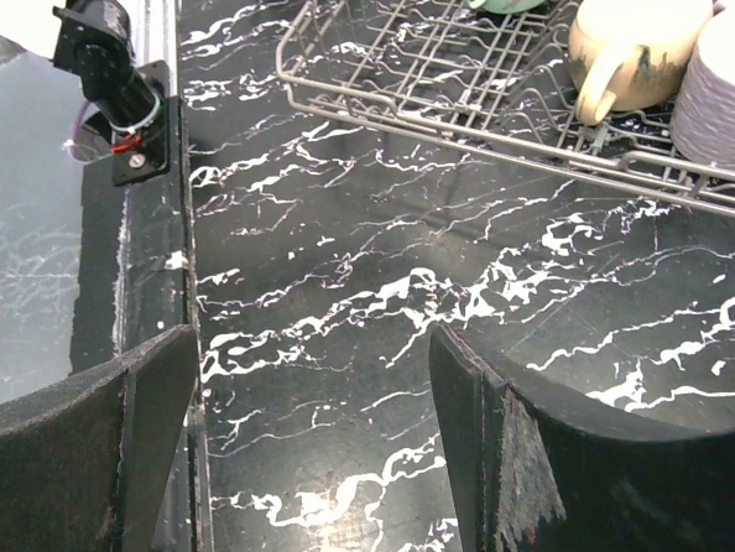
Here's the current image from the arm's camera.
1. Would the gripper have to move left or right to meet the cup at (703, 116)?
right
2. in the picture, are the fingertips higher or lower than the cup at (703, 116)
lower
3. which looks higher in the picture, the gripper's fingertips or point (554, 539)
the gripper's fingertips
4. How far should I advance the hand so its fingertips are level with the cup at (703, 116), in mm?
231 mm
